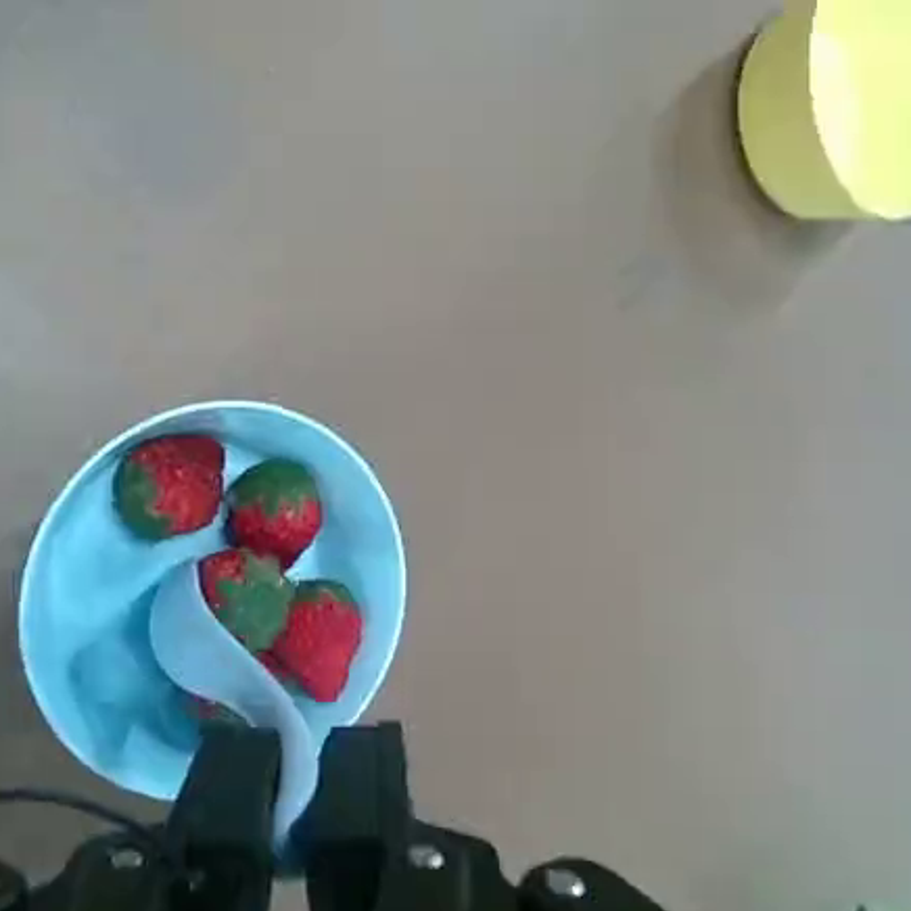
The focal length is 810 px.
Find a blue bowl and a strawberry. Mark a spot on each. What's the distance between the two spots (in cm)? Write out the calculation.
Blue bowl: at (80, 606), depth ~ 25.2 cm
Strawberry: at (247, 596), depth ~ 24.5 cm
Difference across the image ~ 5.3 cm
Depth difference = 25.2 - 24.5 = 0.7 cm
Distance = sqrt(difference across the image**2 + depth difference**2) = sqrt(5.3**2 + 0.7**2) = 5.3 cm
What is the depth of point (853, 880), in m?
0.490
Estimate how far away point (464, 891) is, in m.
0.097
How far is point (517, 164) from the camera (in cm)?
33.0
